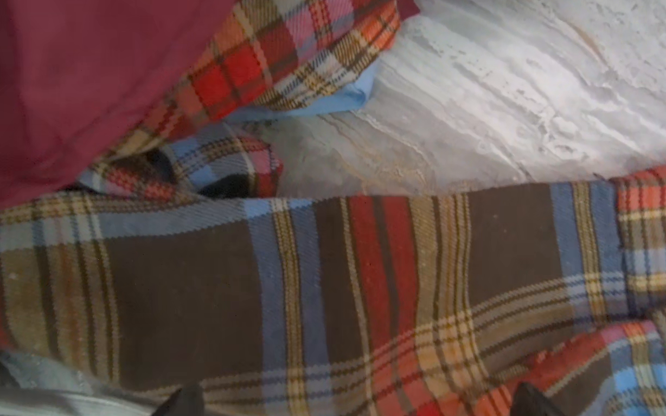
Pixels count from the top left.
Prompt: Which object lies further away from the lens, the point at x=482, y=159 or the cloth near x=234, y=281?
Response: point at x=482, y=159

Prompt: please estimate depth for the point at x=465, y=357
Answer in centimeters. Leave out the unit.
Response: 11.9

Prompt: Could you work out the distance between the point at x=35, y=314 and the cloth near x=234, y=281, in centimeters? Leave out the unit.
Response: 4.9

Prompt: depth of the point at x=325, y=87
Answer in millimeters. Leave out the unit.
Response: 118

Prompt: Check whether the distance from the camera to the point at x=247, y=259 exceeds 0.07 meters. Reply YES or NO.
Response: YES.

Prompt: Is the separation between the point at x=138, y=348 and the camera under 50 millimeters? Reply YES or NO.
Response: NO.

